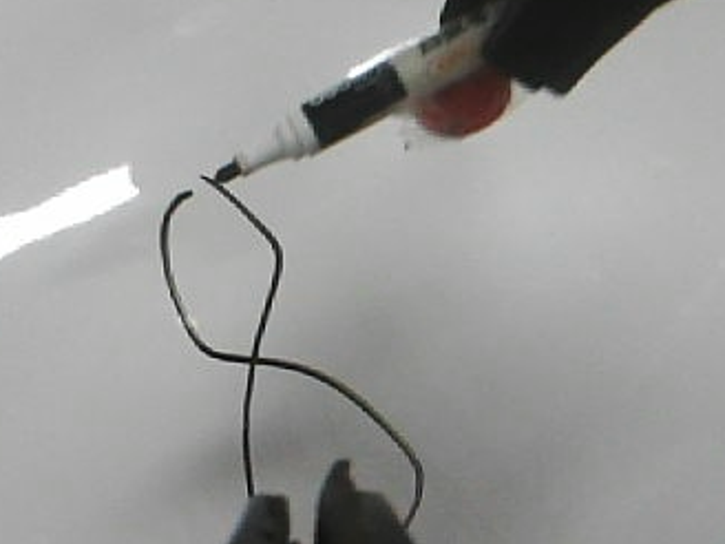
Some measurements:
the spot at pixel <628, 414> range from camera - 0.492 m.
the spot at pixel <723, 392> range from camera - 0.516 m.
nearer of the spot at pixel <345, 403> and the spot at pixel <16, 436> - The spot at pixel <16, 436>.
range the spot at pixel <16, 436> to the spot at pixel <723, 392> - 0.324 m.
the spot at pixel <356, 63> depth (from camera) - 0.449 m.
